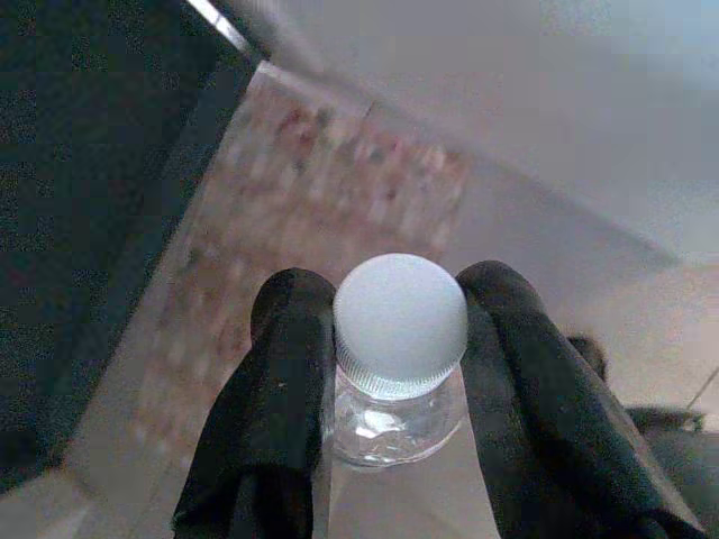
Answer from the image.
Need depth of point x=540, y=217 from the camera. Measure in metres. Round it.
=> 0.65m
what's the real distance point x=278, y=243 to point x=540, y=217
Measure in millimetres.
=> 406mm
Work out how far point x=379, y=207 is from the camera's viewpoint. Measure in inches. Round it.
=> 28in
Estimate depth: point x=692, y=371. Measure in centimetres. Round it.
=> 60cm
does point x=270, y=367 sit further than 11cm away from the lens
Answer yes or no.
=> no
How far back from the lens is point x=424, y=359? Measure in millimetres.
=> 87mm
